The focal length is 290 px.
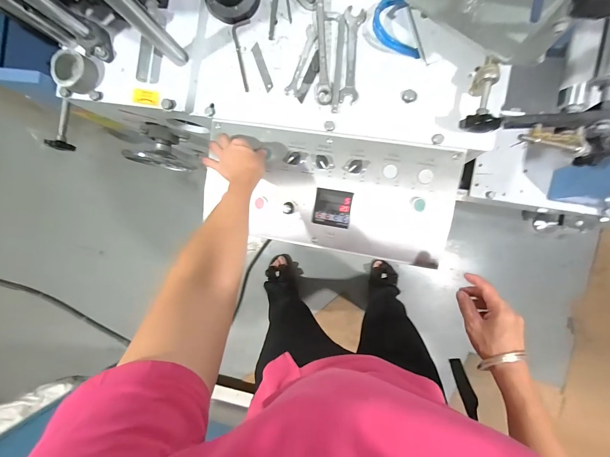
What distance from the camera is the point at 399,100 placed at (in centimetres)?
53.8

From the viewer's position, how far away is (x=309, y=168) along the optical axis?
1.878 feet

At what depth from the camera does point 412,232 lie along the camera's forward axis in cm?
56.3

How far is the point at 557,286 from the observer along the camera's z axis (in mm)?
1131

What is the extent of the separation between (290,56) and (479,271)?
1162 mm

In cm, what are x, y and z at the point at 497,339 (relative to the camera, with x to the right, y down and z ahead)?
(25.5, 14.7, 38.2)

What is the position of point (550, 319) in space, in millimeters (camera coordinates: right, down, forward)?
(987, 364, 1159)

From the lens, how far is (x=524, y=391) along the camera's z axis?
1.147ft

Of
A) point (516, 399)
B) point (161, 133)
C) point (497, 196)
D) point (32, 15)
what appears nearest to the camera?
point (516, 399)

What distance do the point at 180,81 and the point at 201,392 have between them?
1.960 feet

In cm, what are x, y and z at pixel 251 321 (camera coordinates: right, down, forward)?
(-23.8, 41.2, 128.1)

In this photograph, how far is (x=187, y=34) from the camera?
1.915 ft

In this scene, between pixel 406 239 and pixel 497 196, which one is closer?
pixel 406 239

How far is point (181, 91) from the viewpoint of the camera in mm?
587

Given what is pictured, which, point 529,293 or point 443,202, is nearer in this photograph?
point 443,202

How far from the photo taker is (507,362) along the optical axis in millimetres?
373

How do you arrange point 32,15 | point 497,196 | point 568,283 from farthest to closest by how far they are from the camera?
1. point 568,283
2. point 497,196
3. point 32,15

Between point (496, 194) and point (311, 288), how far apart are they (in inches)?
30.46

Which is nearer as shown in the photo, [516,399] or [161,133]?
[516,399]

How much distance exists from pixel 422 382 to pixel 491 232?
3.399 feet

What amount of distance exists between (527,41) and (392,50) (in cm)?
20.9

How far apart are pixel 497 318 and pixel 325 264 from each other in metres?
0.894

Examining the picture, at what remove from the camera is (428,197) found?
0.543 m
